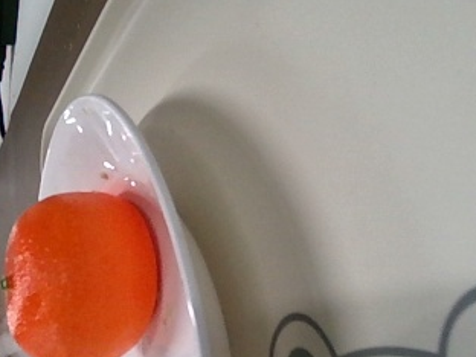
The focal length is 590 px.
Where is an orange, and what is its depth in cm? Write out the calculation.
Position in the image: (83, 273)
Opposite edges: (6, 279), (157, 279)
Apparent span = 157 − 6 = 151 px
Actual span ≈ 5.8 cm
Distance = focal length × actual span ÷ apparent span = 590 × 5.8 ÷ 151 = 22.7 cm
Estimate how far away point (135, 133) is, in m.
0.17
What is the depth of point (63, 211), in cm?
22.5
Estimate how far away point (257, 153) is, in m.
0.18
